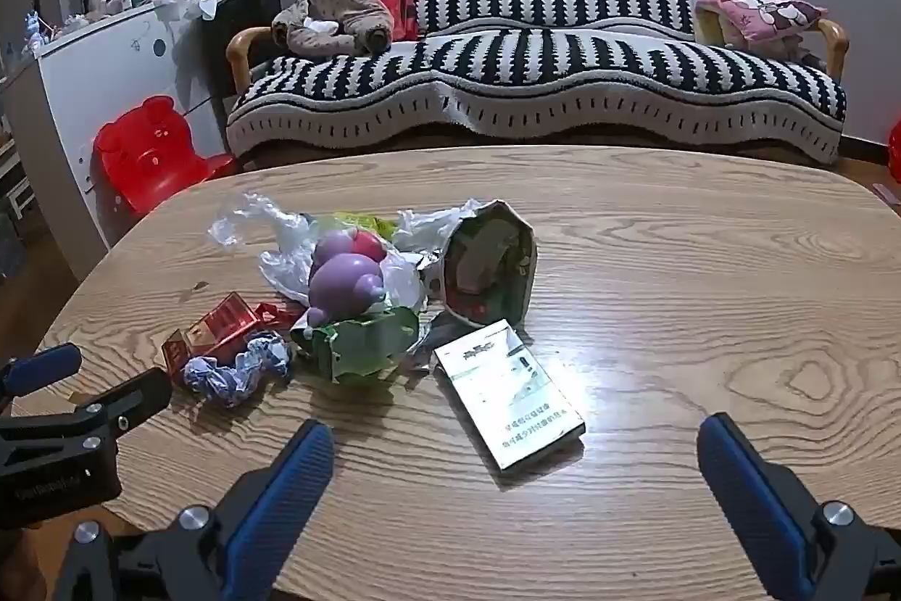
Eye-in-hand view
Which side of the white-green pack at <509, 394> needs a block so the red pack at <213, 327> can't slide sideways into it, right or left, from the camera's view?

left

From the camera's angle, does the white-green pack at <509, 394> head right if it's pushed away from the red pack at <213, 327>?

yes

